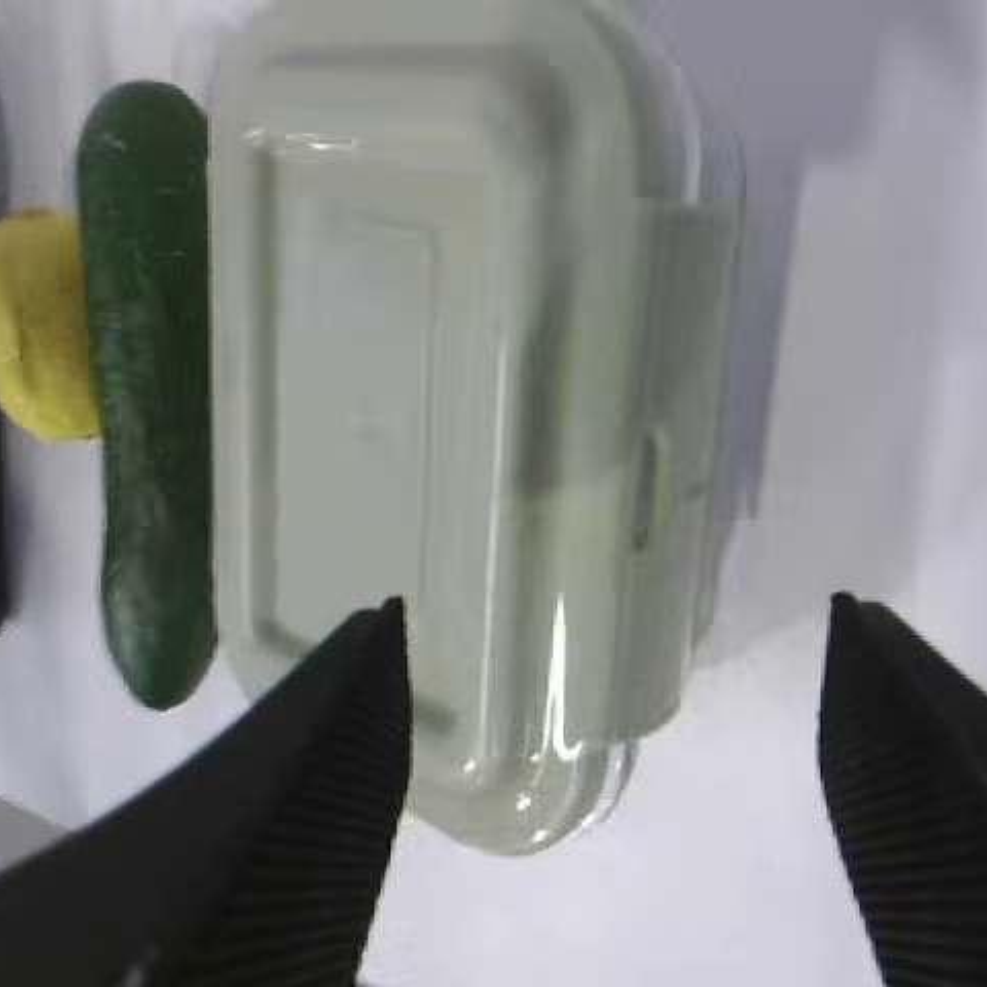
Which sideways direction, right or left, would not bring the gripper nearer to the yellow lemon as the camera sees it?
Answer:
right
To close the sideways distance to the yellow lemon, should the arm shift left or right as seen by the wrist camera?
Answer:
left
